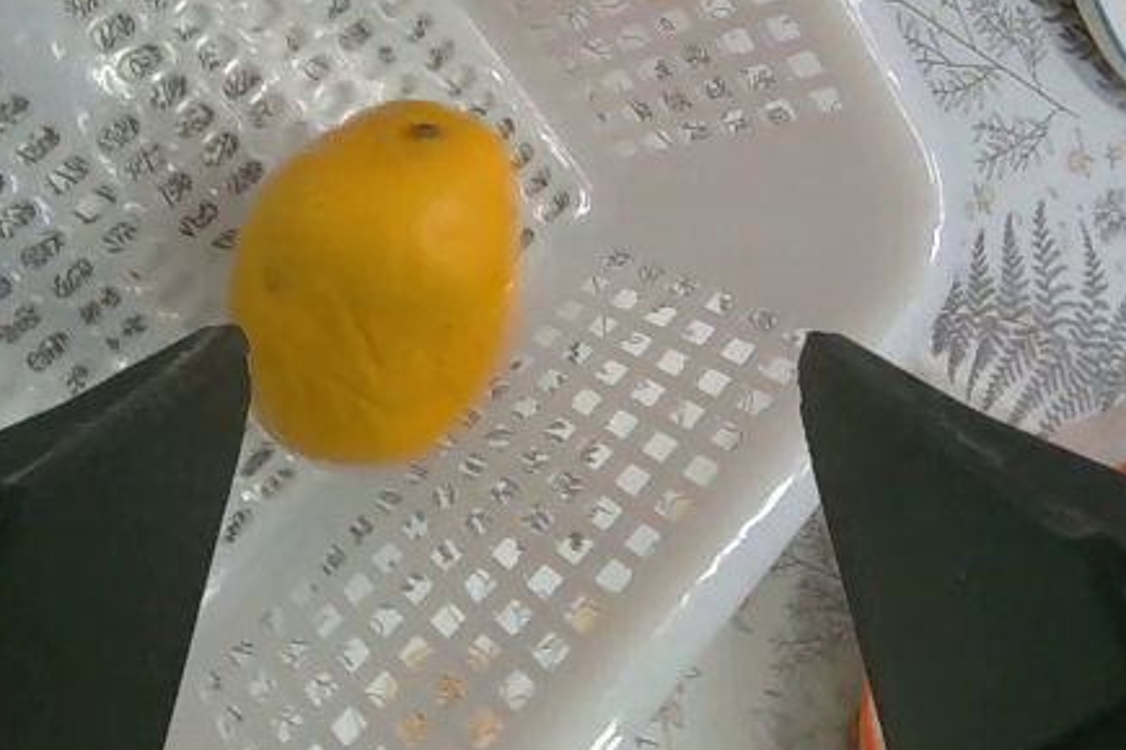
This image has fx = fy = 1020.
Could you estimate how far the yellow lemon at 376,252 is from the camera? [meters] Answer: 0.197 meters
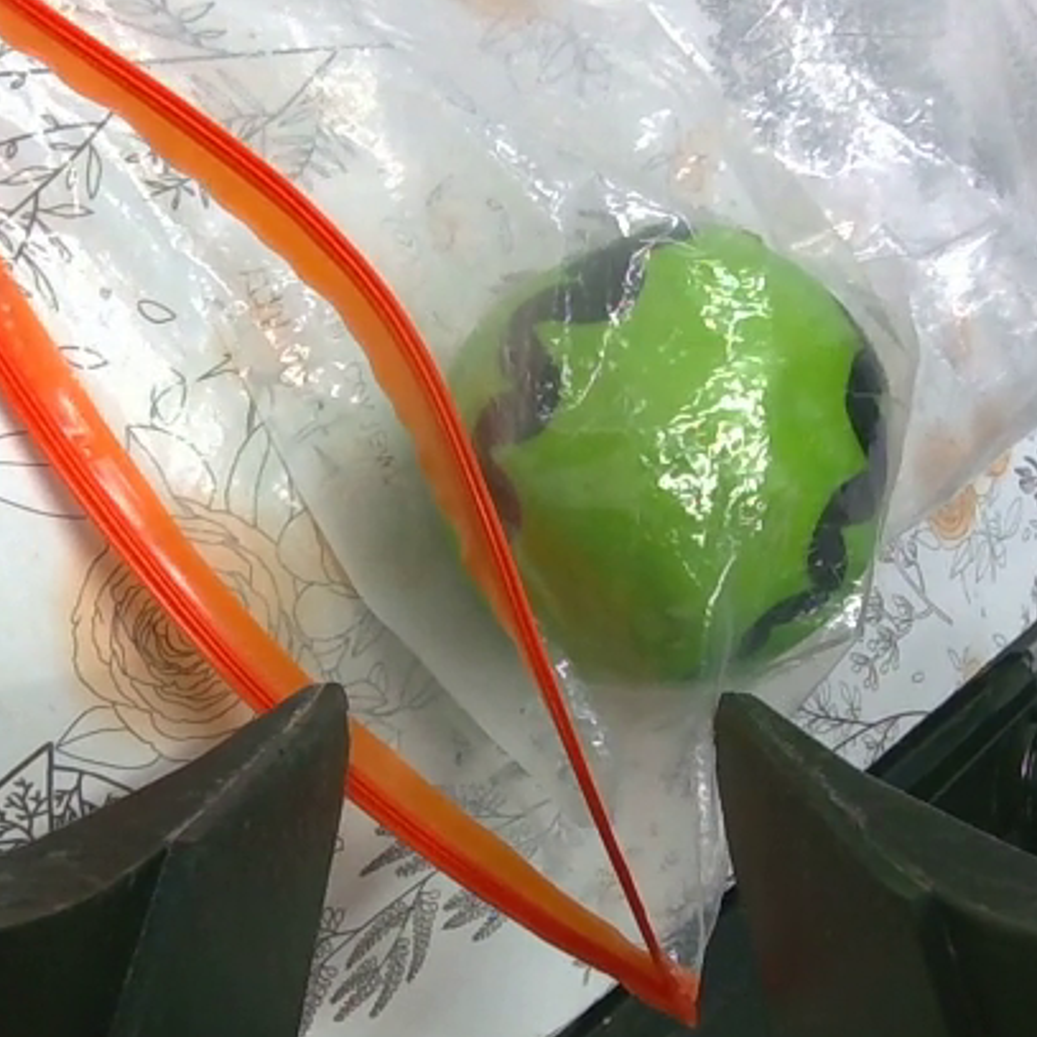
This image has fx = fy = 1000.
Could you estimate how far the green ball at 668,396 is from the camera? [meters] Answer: 0.147 meters
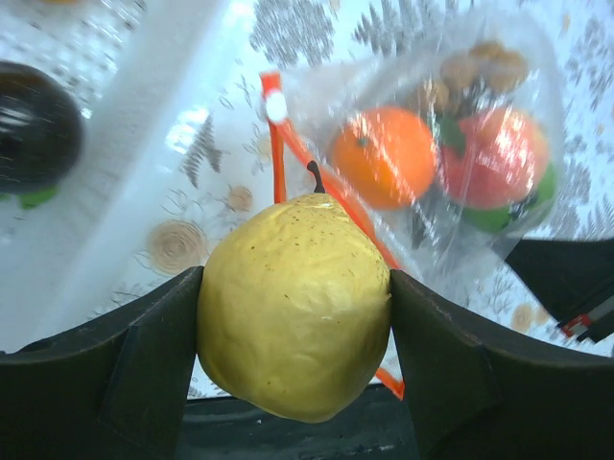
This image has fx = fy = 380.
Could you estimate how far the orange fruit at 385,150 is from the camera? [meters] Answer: 0.252 meters
